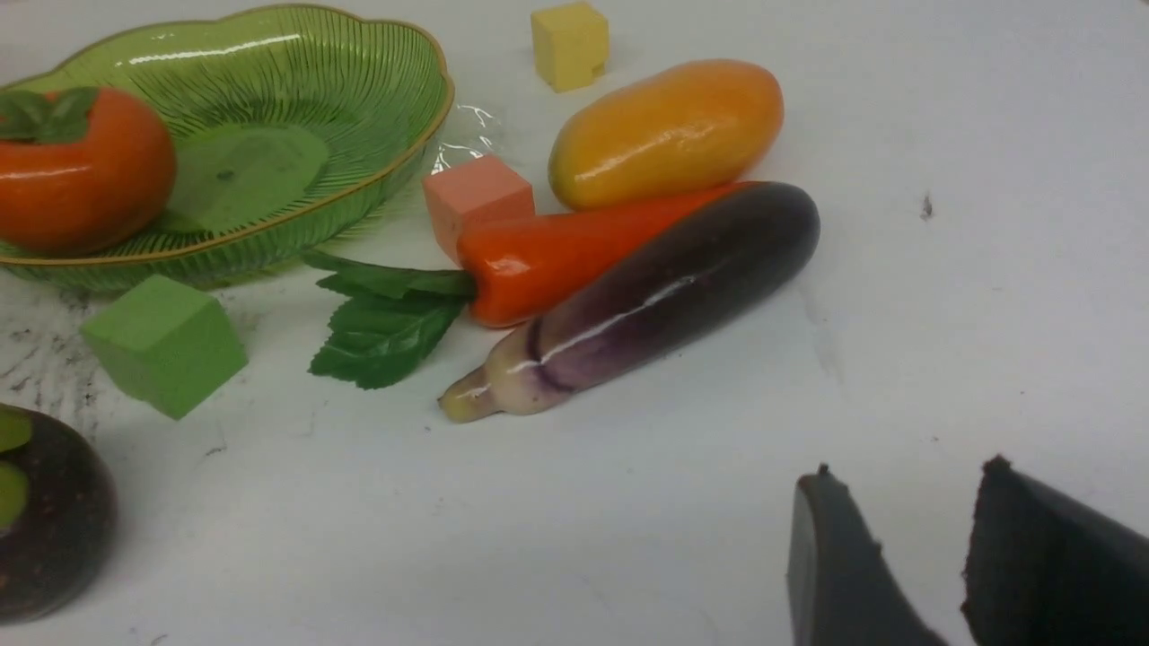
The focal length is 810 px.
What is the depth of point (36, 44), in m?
0.590
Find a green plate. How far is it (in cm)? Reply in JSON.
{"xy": [297, 91], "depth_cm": 48.3}
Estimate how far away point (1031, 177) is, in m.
0.385
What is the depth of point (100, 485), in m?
0.247
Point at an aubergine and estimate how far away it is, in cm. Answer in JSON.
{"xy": [728, 254], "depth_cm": 30.1}
